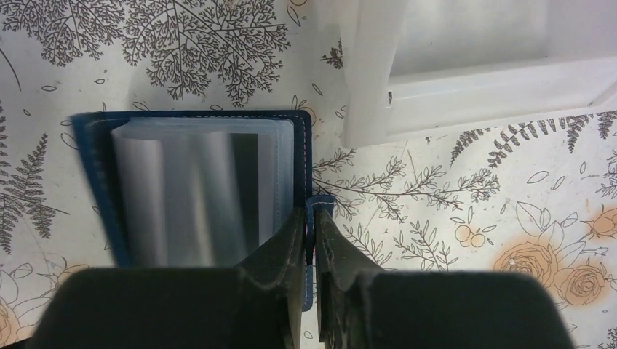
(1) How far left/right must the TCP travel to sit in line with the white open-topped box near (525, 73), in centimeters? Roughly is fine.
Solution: 8 centimeters right
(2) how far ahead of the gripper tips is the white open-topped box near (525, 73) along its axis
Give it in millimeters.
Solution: 16 millimeters
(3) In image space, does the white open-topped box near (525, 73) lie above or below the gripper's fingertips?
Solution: above
